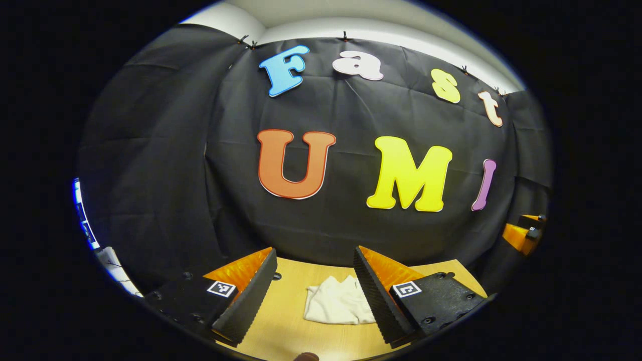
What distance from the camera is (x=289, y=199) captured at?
2.043 ft

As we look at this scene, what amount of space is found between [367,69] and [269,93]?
42.7 centimetres

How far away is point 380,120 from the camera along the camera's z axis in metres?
0.524

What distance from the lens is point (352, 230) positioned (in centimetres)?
61.7

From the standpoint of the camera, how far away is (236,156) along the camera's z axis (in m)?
0.603

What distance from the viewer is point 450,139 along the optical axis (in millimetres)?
494

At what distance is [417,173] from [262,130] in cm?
64.5

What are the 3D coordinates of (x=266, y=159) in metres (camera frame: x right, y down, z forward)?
(-0.214, -0.121, 0.608)

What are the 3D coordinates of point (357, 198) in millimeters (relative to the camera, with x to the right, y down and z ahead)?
(143, 54, 591)

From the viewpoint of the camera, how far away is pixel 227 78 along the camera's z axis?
52.1cm

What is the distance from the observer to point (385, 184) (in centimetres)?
56.4

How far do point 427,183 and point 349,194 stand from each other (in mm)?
328

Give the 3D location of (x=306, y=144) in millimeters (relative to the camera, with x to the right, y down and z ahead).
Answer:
(-50, -175, 581)

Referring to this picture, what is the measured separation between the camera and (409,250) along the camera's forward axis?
60.5cm

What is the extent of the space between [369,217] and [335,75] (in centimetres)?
67.1

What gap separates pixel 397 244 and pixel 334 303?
1.287ft

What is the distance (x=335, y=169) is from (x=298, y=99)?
13.83 inches

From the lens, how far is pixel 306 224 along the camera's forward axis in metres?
0.634
